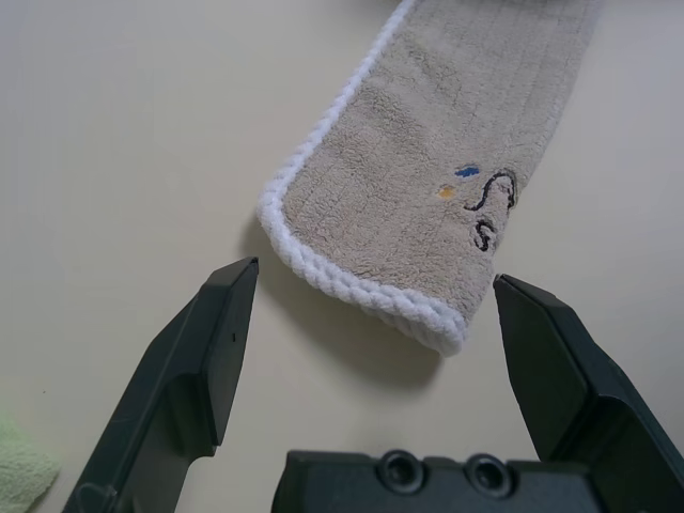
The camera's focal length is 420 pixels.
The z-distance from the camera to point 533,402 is 9.8cm.
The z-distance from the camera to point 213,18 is 29.3cm.
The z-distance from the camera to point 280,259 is 18.4cm.
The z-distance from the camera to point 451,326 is 15.9cm.
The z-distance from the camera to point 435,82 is 24.1cm.
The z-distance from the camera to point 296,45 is 27.5cm.
